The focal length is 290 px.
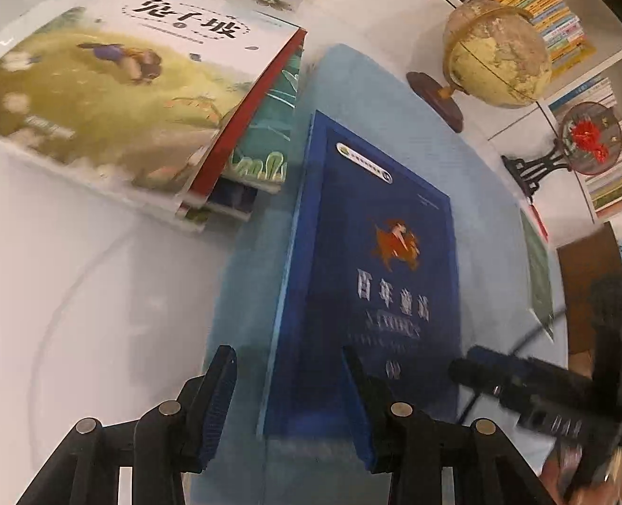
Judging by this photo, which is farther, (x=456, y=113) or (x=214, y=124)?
(x=456, y=113)

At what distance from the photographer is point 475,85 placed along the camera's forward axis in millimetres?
334

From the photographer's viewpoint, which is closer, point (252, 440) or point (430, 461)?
point (430, 461)

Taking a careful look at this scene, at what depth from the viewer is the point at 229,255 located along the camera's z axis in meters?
0.146

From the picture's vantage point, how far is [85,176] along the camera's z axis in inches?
3.99

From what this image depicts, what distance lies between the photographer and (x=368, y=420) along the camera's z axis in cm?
7.0

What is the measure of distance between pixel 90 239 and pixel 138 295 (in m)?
0.039

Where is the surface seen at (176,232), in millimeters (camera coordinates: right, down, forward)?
(-68, -11, 137)

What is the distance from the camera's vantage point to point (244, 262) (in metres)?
0.148

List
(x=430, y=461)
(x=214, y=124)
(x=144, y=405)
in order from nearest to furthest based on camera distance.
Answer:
(x=430, y=461), (x=144, y=405), (x=214, y=124)

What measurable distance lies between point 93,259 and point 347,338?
134 millimetres

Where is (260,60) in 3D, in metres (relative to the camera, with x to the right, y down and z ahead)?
(-0.030, -0.130, 0.162)

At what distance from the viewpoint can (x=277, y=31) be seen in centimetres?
18.7

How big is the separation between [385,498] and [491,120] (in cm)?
70.0

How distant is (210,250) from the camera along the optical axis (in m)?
0.142

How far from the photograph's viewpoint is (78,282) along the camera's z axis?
0.103 m

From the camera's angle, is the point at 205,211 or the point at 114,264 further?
the point at 205,211

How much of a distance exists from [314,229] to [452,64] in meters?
0.387

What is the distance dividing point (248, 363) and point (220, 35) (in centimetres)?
21.0

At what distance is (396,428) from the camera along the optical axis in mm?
67

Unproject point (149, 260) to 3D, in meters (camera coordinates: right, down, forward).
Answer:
(-0.077, 0.003, 0.125)

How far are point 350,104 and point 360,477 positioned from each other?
30.7cm

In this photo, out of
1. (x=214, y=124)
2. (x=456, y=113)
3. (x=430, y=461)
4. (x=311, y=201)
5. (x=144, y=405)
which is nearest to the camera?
(x=430, y=461)
